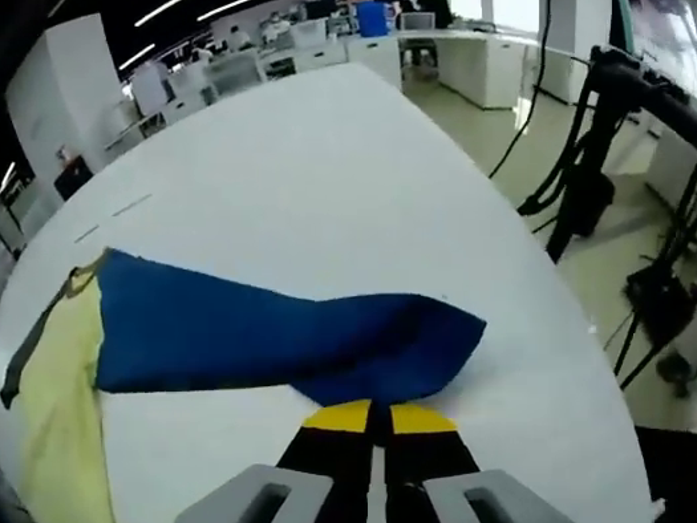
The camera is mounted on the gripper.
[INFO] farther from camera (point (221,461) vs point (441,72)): point (441,72)
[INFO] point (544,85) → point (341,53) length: 272 centimeters
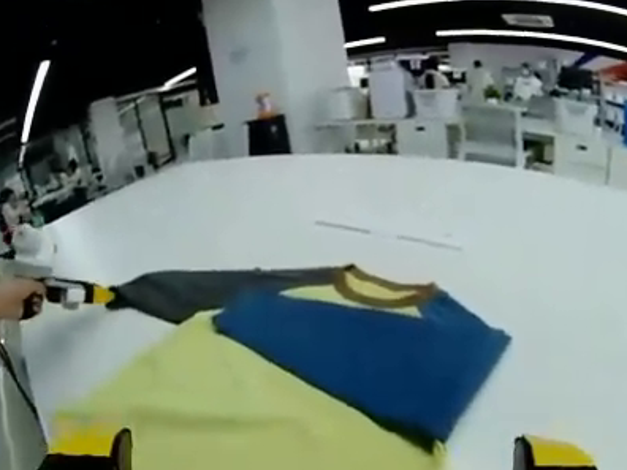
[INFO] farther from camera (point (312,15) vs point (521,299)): point (312,15)
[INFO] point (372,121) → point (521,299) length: 242 centimeters
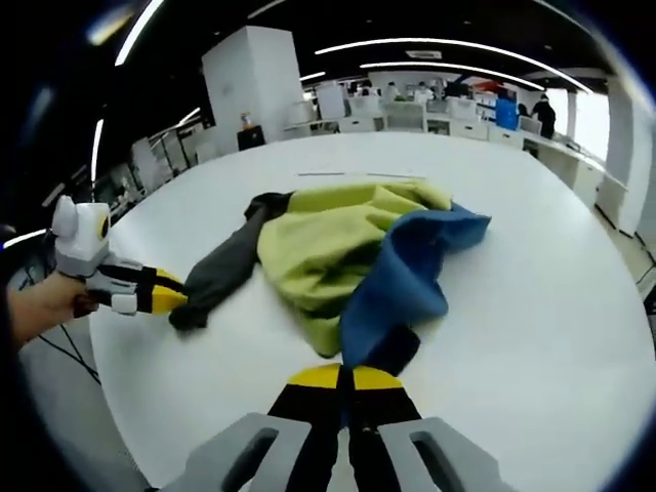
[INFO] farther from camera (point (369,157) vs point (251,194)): point (369,157)
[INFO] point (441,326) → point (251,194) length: 46 centimeters
